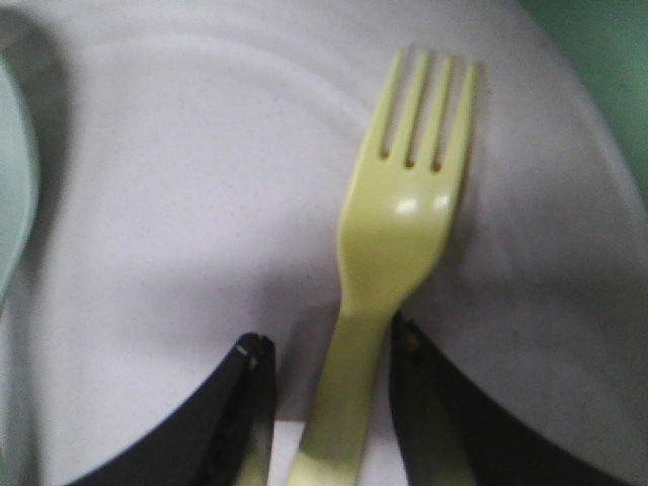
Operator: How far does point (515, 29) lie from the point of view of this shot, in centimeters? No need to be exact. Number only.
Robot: 11
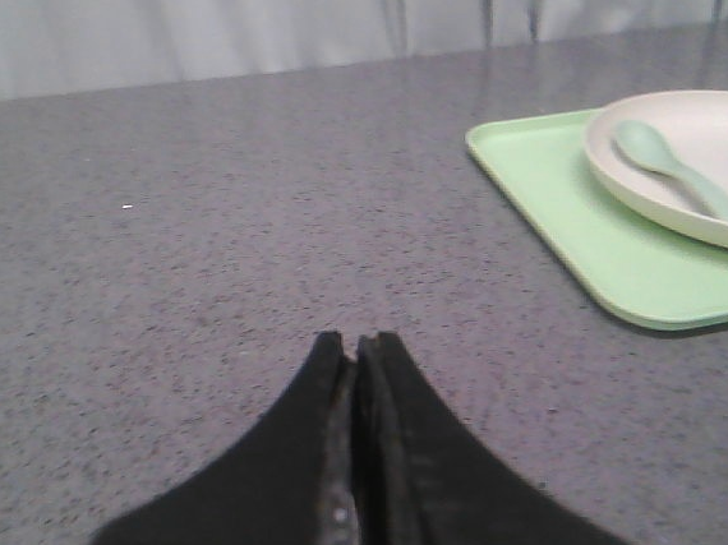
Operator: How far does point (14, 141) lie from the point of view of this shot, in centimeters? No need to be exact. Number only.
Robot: 58
